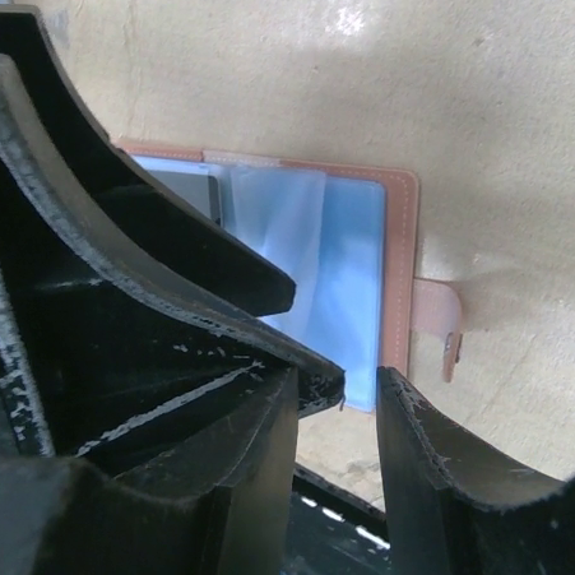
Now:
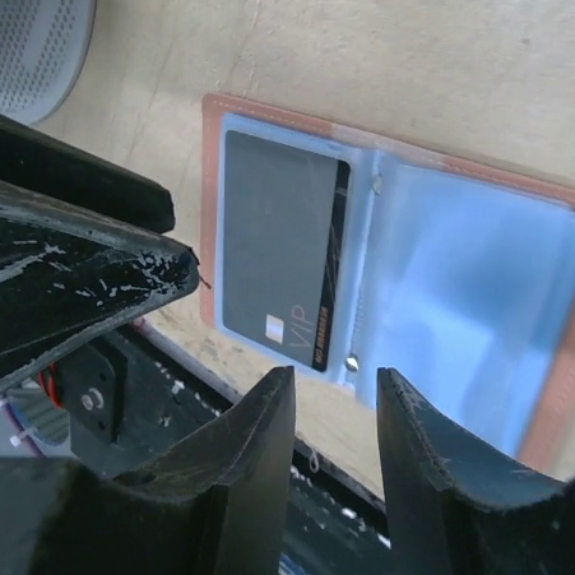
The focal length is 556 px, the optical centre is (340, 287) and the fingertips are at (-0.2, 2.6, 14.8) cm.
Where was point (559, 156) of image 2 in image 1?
[355, 145]
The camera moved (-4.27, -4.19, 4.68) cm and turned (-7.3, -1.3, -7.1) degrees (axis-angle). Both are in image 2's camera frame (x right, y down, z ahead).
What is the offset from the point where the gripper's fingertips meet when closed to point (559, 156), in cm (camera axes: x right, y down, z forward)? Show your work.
Match in image 1: (355, 145)
Lens distortion: small
With the camera's turn undone = (355, 145) rotated by (7.3, 1.3, 7.1) degrees = (391, 70)
Disparity in x = 391 − 559 = -168 px
Pixels from centre = 391 − 340 = 51 px
Depth = (focal length × move right − pixels from centre × move ahead) / disparity = (556 × (-4.27) − 51 × 4.68) / (-168) = (-2374.12 − 238.68) / (-168) = -2612.8 / (-168) = 15.6 cm
Right of the camera = (x − centre x) × depth / focal length = (559 − 340) × 15.6 / 556 = 6.1 cm
Down from the camera = (y − centre y) × depth / focal length = (156 − 287) × 15.6 / 556 = -3.7 cm
From the fingertips = (right, down, depth) − fingertips = (6.1, -3.7, 15.6) − (-0.2, 2.6, 14.8) = (6.3, -6.3, 0.8) cm
Would the fingertips close on that exact spot? no
